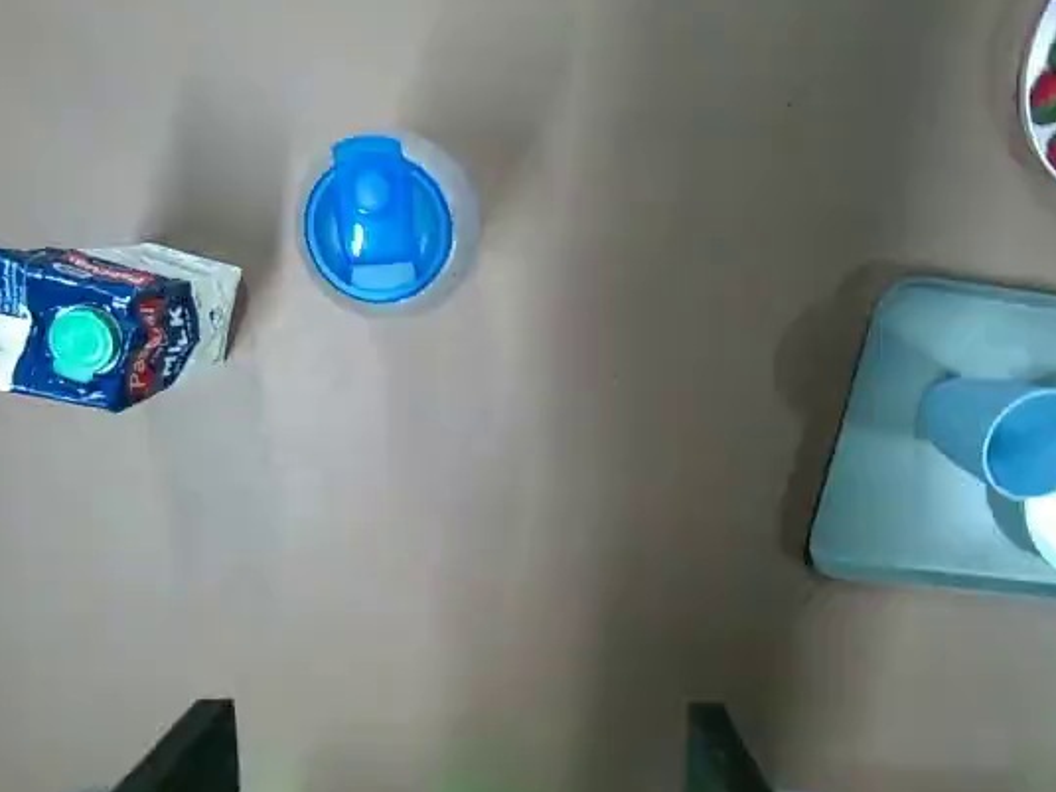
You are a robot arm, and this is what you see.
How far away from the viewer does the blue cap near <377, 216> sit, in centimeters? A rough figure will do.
31
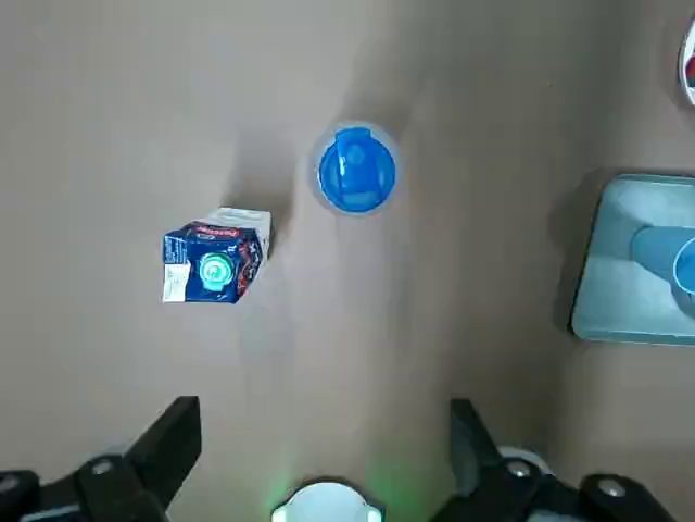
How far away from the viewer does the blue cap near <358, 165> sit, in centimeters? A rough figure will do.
33
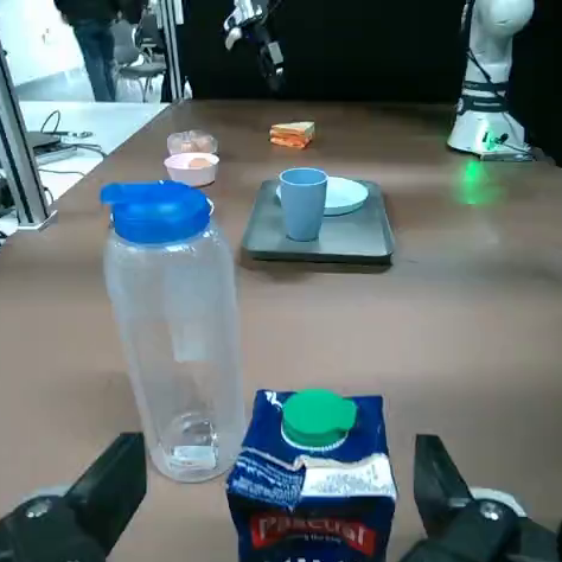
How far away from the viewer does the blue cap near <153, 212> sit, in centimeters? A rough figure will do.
28
